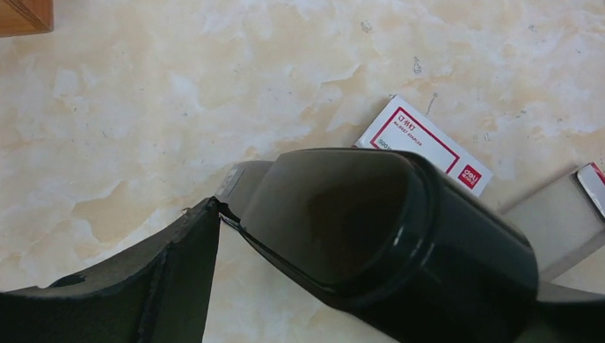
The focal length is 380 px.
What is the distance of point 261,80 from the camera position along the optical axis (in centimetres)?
21.5

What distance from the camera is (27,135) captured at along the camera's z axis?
0.668ft

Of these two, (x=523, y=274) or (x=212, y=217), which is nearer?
(x=523, y=274)

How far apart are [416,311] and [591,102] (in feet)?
0.76

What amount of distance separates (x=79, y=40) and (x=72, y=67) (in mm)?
16

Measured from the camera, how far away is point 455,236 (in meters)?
0.06

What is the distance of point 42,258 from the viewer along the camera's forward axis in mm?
195

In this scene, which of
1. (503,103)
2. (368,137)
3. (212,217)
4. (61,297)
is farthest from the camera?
(503,103)

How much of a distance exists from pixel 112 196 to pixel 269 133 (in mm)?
90

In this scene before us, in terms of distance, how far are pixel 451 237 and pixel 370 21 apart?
19.1cm

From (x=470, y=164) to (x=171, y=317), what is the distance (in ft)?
0.55

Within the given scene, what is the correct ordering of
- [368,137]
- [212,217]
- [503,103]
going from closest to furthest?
[212,217] < [368,137] < [503,103]

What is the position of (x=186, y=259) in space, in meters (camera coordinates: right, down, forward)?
(-0.032, 0.024, 0.105)

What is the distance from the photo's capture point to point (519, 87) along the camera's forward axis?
224mm

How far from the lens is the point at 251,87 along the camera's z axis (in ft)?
0.70

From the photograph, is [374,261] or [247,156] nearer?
[374,261]

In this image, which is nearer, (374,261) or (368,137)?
(374,261)

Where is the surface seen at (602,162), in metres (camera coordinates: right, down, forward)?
(0.175, -0.005, 0.220)

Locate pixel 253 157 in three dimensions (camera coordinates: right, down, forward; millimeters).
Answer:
(-27, -8, 208)

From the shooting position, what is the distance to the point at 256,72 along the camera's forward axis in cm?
21.6

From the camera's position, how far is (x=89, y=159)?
0.667ft

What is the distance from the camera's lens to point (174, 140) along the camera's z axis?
8.17 inches

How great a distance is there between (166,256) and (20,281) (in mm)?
154
